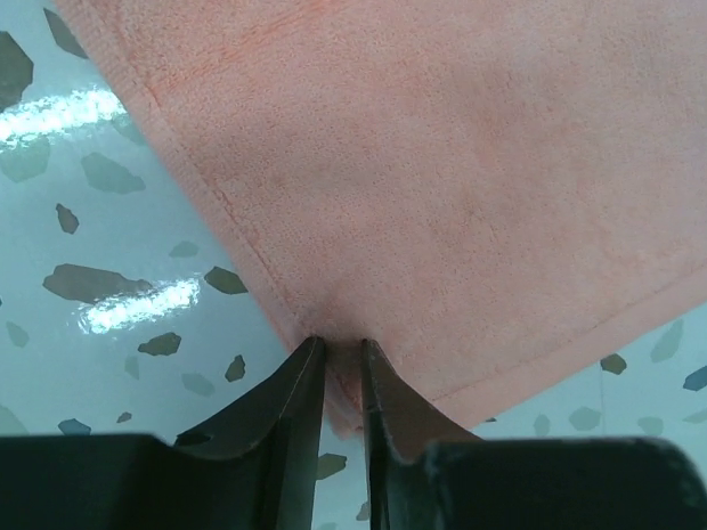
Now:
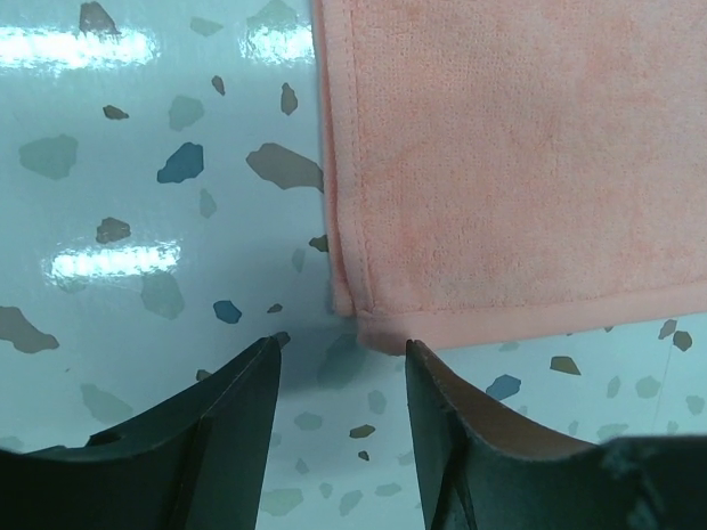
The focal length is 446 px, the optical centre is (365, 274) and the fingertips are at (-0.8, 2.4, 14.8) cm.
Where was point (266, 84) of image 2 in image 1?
[36, 209]
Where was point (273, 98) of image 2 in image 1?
[49, 221]
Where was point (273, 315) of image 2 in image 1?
[124, 424]
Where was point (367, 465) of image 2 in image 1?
out of view
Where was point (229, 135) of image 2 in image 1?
[15, 265]
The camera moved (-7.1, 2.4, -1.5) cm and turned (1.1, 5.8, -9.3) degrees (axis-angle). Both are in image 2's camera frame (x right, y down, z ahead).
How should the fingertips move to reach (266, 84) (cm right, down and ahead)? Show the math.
Same point in image 1: (36, 209)
Lens distortion: small
With the camera's turn undone = (36, 209) rotated by (-1.1, -5.8, 9.3) degrees = (-22, 152)
Shift in x = -22 - 266 = -288 px
Pixels from centre = -22 - 365 = -387 px
Depth = (focal length * move right - pixels from centre * move ahead) / shift = (446 * (-7.1) - (-387) * (-1.5)) / (-288) = (-3166.6 - 580.5) / (-288) = -3747.1 / (-288) = 13.0 cm
Right of the camera = (x - centre x) * depth / focal length = (266 - 365) * 13.0 / 446 = -2.9 cm
Down from the camera = (y - centre y) * depth / focal length = (84 - 274) * 13.0 / 446 = -5.5 cm
From the fingertips = (right, down, depth) - fingertips = (-2.9, -5.5, 13.0) - (-0.8, 2.4, 14.8) = (-2.1, -7.9, -1.8) cm
If I closed now, would that point be between the fingertips? no
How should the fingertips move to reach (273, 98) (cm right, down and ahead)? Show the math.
Same point in image 1: (49, 221)
Lens distortion: small
With the camera's turn undone = (49, 221) rotated by (-1.1, -5.8, 9.3) degrees = (-9, 168)
Shift in x = -9 - 273 = -282 px
Pixels from centre = -9 - 365 = -374 px
Depth = (focal length * move right - pixels from centre * move ahead) / shift = (446 * (-7.1) - (-374) * (-1.5)) / (-282) = (-3166.6 - 561) / (-282) = -3727.6 / (-282) = 13.2 cm
Right of the camera = (x - centre x) * depth / focal length = (273 - 365) * 13.2 / 446 = -2.7 cm
Down from the camera = (y - centre y) * depth / focal length = (98 - 274) * 13.2 / 446 = -5.2 cm
From the fingertips = (right, down, depth) - fingertips = (-2.7, -5.2, 13.2) - (-0.8, 2.4, 14.8) = (-1.9, -7.6, -1.6) cm
If I closed now, would that point be between the fingertips? no
